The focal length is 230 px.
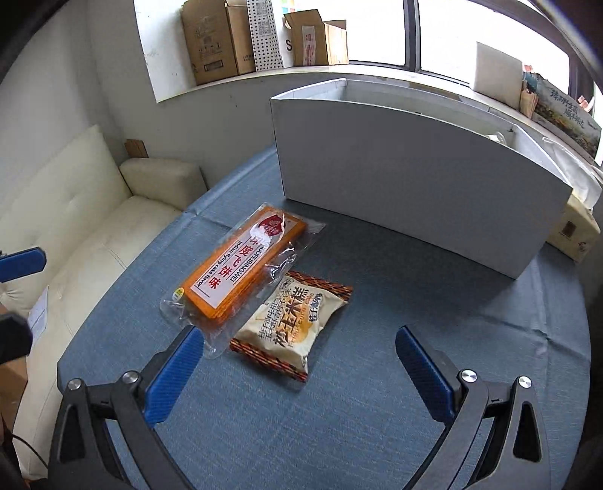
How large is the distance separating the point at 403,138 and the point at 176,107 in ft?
2.354

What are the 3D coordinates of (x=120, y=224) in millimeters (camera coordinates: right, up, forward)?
(-741, 152, 758)

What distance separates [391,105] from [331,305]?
32.1 cm

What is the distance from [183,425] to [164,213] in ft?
2.680

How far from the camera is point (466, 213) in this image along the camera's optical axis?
0.158 meters

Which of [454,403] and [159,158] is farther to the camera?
[159,158]

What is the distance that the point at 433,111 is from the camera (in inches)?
9.73

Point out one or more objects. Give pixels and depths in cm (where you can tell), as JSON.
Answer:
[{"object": "cream sofa", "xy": [94, 226]}, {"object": "tissue box", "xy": [575, 230]}, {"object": "open white box", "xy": [415, 196], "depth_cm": 17.8}]

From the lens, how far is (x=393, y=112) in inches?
5.34

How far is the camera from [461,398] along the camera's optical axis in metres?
0.052

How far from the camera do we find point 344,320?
0.543 ft

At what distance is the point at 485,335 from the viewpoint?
0.136 meters

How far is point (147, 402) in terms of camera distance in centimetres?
5.5

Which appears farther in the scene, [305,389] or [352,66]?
[352,66]

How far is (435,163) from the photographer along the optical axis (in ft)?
0.480

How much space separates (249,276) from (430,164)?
0.565 feet

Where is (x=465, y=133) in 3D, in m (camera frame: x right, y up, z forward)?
(0.121, 0.091, 0.114)

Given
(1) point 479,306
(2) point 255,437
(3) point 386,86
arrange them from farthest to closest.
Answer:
1. (3) point 386,86
2. (1) point 479,306
3. (2) point 255,437
